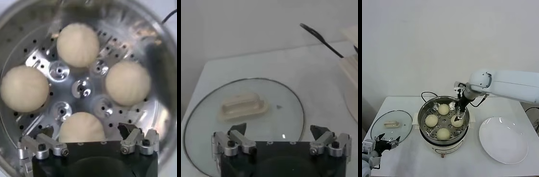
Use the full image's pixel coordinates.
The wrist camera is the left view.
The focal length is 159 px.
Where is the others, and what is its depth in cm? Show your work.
Location: (77, 44)
Endpoints: (78, 23), (78, 67)
Apparent size = 67 - 23 = 44 px
Real size ≈ 7.3 cm
Distance from the camera = focal length × real size / apparent size = 159 × 7.3 / 44 = 26.4 cm
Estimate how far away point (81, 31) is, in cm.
25.8
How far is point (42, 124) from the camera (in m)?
0.267
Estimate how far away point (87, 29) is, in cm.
26.4
